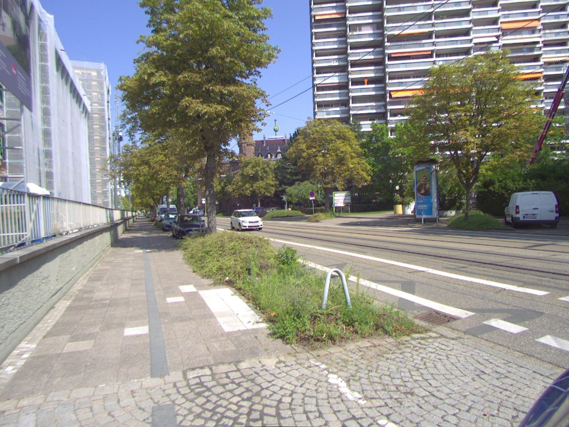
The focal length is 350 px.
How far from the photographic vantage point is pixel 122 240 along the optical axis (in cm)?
1785

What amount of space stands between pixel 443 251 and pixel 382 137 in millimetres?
39873

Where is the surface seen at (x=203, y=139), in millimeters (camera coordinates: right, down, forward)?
(-2995, -2637, 12953)

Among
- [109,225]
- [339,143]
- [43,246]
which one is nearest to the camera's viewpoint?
[43,246]

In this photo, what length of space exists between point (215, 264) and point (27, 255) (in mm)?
3846

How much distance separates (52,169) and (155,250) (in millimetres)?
28856

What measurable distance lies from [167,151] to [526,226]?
19.7m

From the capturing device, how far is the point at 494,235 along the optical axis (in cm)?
1365

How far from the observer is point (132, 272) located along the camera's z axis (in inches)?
324

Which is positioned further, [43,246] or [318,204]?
[318,204]

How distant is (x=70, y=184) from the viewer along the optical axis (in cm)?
4821

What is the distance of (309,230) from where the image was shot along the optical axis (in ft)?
66.5

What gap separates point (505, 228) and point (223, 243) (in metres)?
14.3

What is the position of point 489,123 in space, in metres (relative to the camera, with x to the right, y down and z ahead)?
(13.29, -5.59, 23.05)

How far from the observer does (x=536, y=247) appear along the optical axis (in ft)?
33.1

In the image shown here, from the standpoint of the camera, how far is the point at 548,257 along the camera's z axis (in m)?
8.59

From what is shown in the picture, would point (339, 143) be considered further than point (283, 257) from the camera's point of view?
Yes

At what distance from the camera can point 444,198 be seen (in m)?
29.7

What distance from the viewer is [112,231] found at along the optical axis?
55.7 ft

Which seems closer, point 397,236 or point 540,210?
point 397,236

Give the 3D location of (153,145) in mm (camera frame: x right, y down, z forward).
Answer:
(-8947, -4514, 23976)

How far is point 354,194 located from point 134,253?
44.3 m

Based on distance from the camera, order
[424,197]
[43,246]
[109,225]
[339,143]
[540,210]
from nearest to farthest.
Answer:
[43,246]
[109,225]
[540,210]
[424,197]
[339,143]
